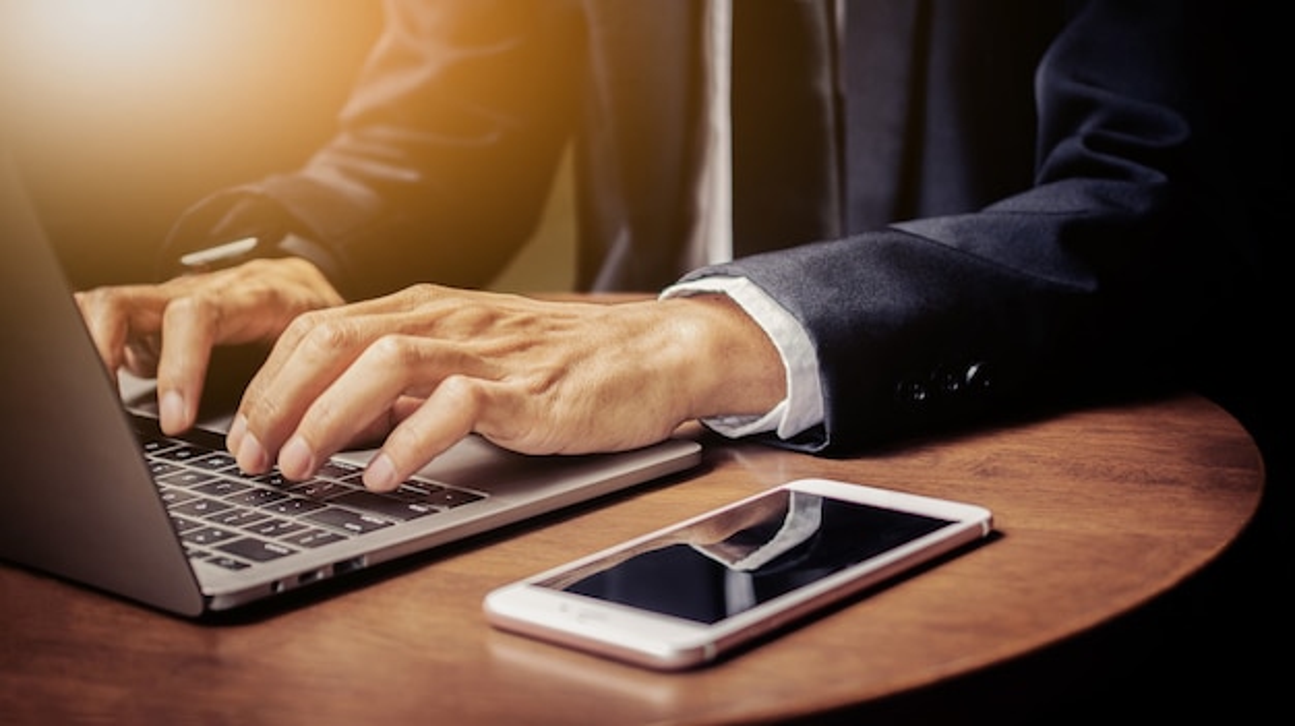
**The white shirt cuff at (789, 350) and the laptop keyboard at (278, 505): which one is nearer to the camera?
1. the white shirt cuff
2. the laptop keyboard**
2.

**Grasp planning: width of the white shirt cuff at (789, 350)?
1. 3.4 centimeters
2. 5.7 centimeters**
2.

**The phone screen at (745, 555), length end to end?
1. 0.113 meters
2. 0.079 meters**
1.

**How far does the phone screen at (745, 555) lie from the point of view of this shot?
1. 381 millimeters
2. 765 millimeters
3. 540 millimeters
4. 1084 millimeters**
3.

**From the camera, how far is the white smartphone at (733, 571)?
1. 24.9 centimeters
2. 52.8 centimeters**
2.

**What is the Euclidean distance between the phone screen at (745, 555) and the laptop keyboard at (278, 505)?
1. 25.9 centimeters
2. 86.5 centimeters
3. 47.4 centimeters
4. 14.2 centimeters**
4.

